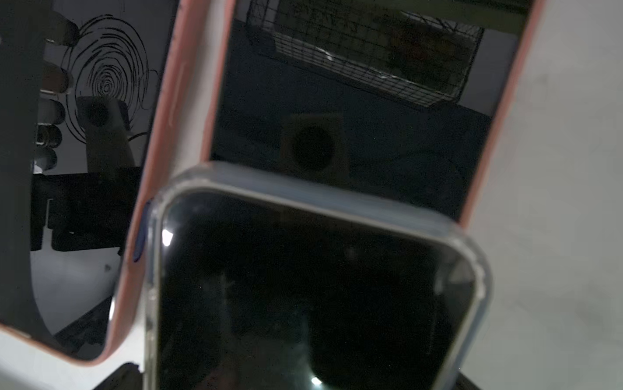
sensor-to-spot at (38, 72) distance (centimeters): 9
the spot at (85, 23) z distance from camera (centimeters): 9
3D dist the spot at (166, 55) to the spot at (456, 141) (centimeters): 9
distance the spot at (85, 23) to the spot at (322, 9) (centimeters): 7
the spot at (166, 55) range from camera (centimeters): 8
